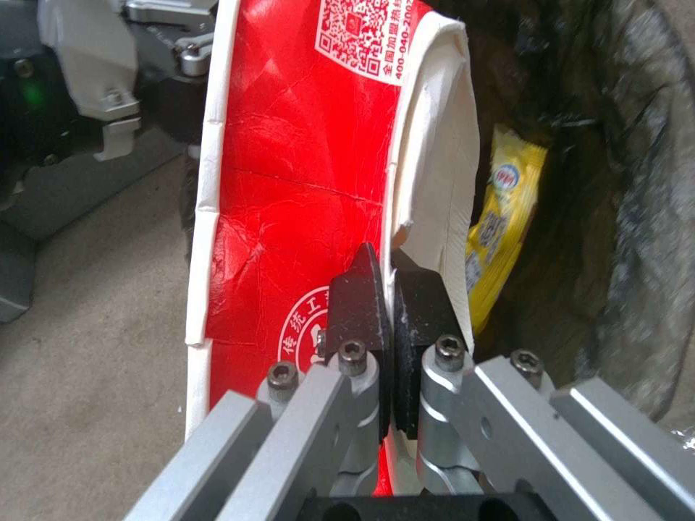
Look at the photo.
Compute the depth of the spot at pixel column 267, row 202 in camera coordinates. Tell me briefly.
The depth is 0.133 m.
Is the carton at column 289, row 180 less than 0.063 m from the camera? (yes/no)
no
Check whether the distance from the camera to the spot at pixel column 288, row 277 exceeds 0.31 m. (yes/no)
no
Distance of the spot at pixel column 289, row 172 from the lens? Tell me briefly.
I'd say 0.133 m.
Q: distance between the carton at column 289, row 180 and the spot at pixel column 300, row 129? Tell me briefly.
About 0.015 m.
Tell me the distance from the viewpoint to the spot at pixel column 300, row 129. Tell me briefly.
The depth is 0.133 m.
